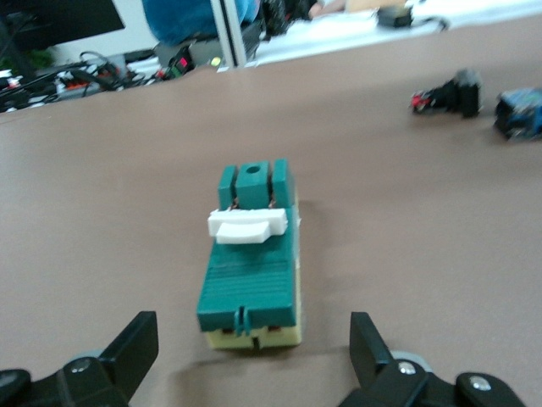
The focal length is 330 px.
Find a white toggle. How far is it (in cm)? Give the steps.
Pixel: (249, 227)
Edge pixels: (208, 227), (286, 225)
Apparent size = √((286 − 208)² + (227 − 225)²) = 78 px
True size ≈ 4.2 cm
Distance = focal length × true size ÷ apparent size = 330 × 4.2 ÷ 78 = 17.8 cm
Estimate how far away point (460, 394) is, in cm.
9.5
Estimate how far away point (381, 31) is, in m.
0.807
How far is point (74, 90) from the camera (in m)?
0.759
